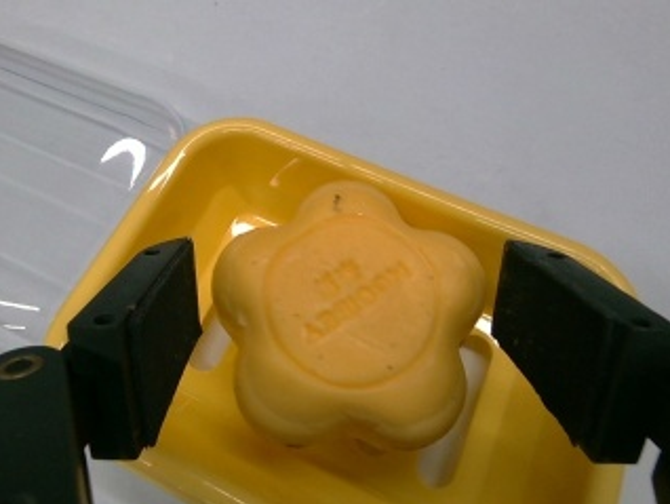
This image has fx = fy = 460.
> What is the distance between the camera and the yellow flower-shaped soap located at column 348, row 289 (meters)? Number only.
0.099
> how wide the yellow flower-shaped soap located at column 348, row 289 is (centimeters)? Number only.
5.7
